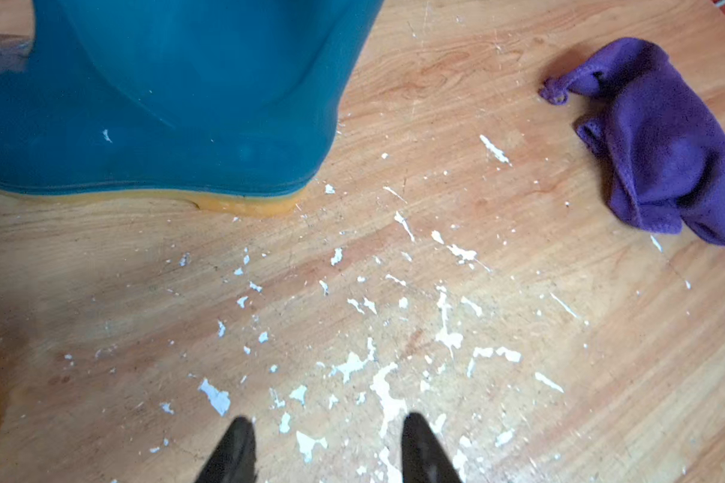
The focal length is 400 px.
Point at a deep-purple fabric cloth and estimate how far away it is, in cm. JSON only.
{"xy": [658, 134], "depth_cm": 30.1}
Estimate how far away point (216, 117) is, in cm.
18.8
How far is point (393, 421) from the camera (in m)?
0.227
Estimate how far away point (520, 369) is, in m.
0.251
